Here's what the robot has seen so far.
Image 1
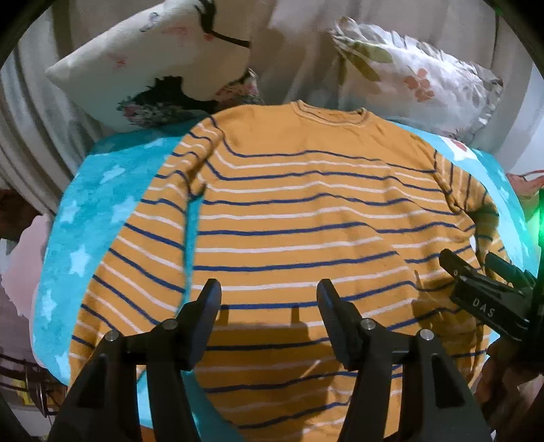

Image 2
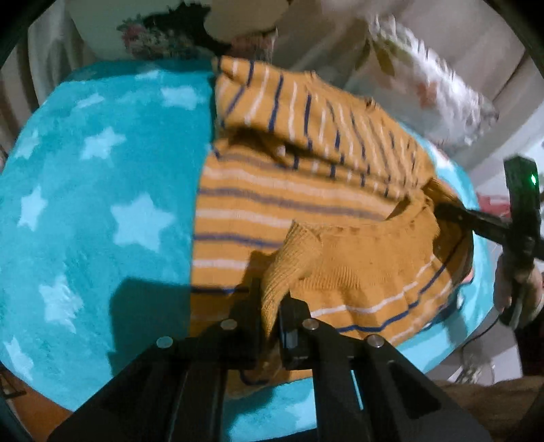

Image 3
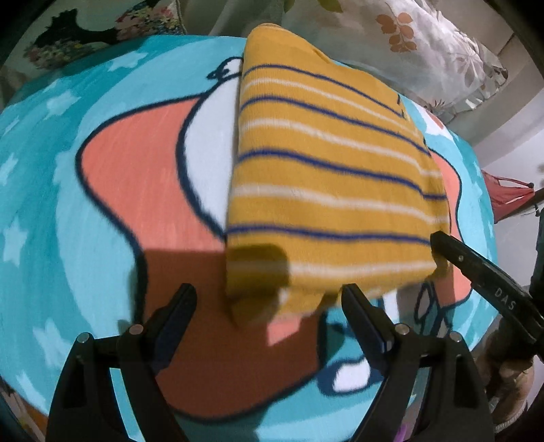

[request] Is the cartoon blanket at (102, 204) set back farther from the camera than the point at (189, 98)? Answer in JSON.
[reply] {"value": false}
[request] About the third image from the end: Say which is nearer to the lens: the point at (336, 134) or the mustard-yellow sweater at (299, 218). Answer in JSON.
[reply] {"value": "mustard-yellow sweater at (299, 218)"}
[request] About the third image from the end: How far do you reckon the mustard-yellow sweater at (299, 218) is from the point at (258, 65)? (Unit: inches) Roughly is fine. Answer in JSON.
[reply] {"value_in": 13}
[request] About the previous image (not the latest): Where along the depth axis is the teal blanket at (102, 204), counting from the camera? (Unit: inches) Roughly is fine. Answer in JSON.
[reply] {"value_in": 6}
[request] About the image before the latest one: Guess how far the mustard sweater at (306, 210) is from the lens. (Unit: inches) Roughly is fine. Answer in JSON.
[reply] {"value_in": 8}
